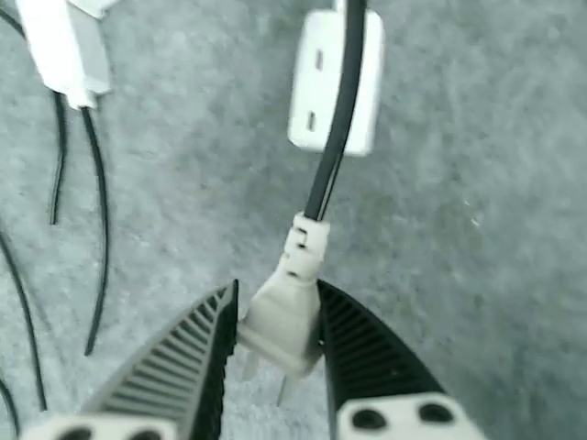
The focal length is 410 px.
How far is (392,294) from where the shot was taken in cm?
17.2

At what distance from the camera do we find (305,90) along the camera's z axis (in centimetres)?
15.4

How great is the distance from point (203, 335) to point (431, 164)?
0.361ft

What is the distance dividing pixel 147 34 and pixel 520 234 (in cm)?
18.1

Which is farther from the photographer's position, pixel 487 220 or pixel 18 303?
pixel 18 303

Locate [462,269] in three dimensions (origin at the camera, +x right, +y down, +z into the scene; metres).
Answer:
(0.067, 0.019, 0.163)

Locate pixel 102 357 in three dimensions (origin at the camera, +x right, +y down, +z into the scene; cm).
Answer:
(-10.1, 7.2, 22.1)

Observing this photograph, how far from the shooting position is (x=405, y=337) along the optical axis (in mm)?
172

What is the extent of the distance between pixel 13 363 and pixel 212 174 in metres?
0.17

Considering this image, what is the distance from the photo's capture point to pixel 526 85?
0.491 feet

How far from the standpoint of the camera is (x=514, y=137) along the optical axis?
15.3 cm

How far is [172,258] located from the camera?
0.658ft

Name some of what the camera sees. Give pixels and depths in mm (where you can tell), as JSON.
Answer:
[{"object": "white two-prong plug", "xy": [280, 320], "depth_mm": 110}, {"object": "white outlet socket", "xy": [336, 78]}]

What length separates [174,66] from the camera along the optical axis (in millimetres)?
189

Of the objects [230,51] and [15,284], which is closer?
[230,51]

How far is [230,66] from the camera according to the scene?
0.18 meters

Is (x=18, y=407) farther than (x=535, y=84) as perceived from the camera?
Yes

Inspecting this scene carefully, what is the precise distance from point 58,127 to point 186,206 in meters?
0.08
